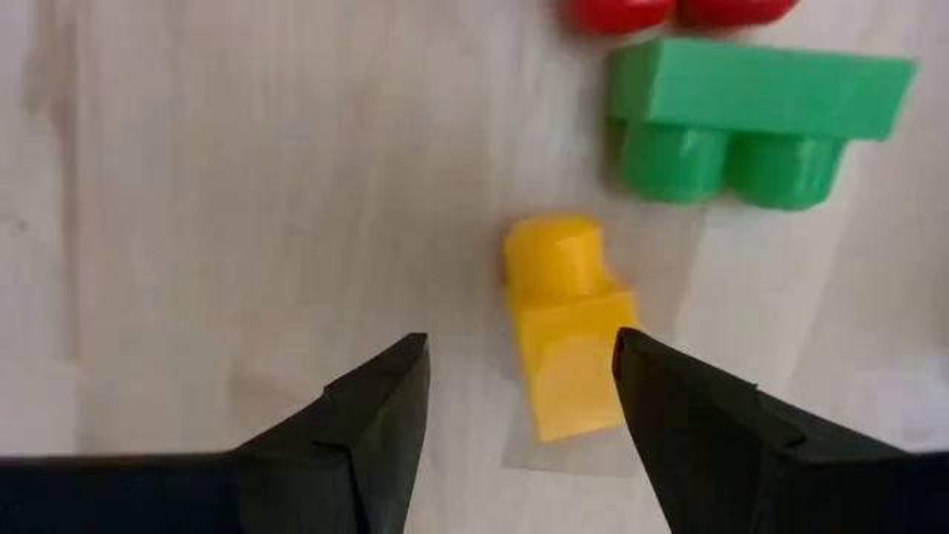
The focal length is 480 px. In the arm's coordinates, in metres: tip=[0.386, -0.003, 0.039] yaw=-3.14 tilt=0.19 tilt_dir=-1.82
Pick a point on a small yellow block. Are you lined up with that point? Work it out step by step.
Small yellow block: pixel (565, 322)
Where the gripper would land: (511, 319)
Offset right in the picture ~ 0.014 m
Offset up in the picture ~ 0.001 m
Picture right, in the arm's axes = (cos(yaw), sin(yaw)) = (cos(-3.14), sin(-3.14)) = (-1.000, -0.002)
Picture up, in the arm's axes = (-sin(yaw), cos(yaw)) = (0.002, -1.000)
Move = offset right * picture right + offset up * picture up = 0.014 * (-1.000, -0.002) + 0.001 * (0.002, -1.000) = (-0.014, -0.001) m
Goal = tip + move = (0.386, -0.003) + (-0.014, -0.001) = (0.372, -0.004) m
Distance to move = sqrt((-0.014)**2 + (-0.001)**2) = 0.014 m
Lined up (within 0.02 m)? 0.014 < 0.02, so yes
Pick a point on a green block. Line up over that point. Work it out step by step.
Green block: pixel (754, 120)
Where the gripper would land: (511, 319)
Offset right in the picture ~ 0.060 m
Offset up in the picture ~ 0.054 m
Picture right, in the arm's axes = (cos(yaw), sin(yaw)) = (cos(-3.14), sin(-3.14)) = (-1.000, -0.002)
Picture up, in the arm's axes = (-sin(yaw), cos(yaw)) = (0.002, -1.000)
Move = offset right * picture right + offset up * picture up = 0.060 * (-1.000, -0.002) + 0.054 * (0.002, -1.000) = (-0.060, -0.054) m
Goal = tip + move = (0.386, -0.003) + (-0.060, -0.054) = (0.326, -0.057) m
Distance to move = sqrt((-0.060)**2 + (-0.054)**2) = 0.081 m
Lined up already (within 0.02 m)? 0.081 >= 0.02, so no
